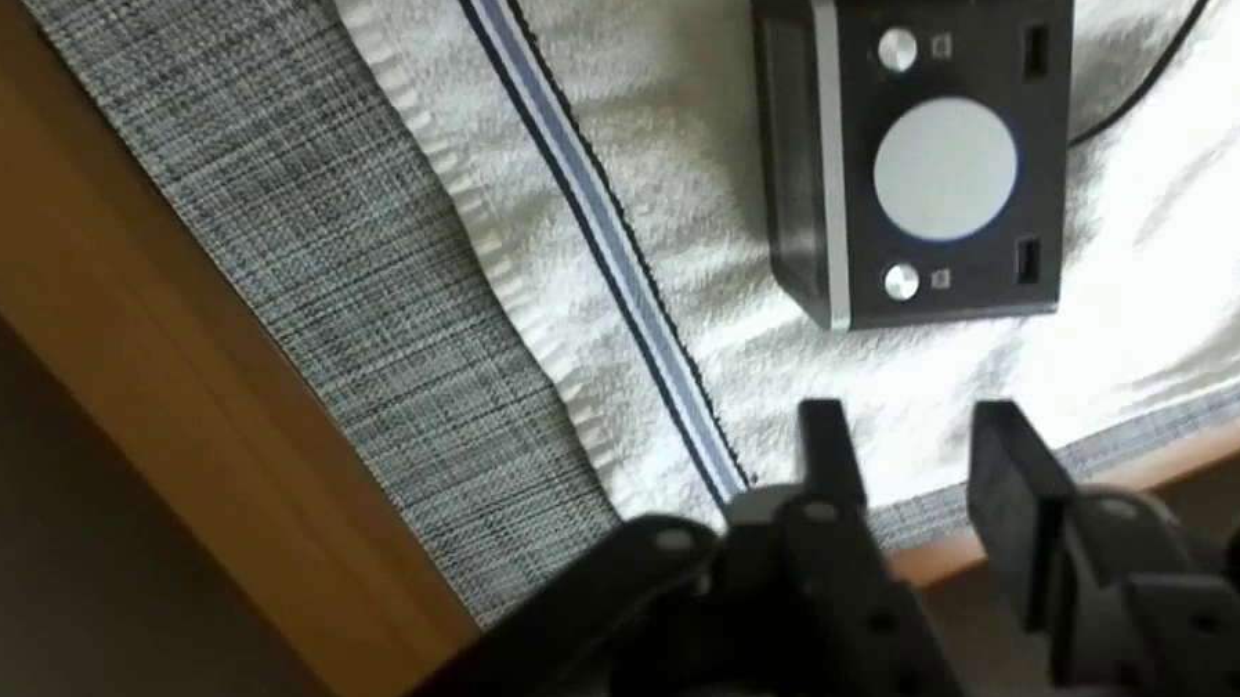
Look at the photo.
Width of the large round pale button at pixel (946, 170) greater than 20 millimeters?
yes
Checking: how far is the large round pale button at pixel (946, 170) from my camera right now? Report lengths in mm.
277 millimeters
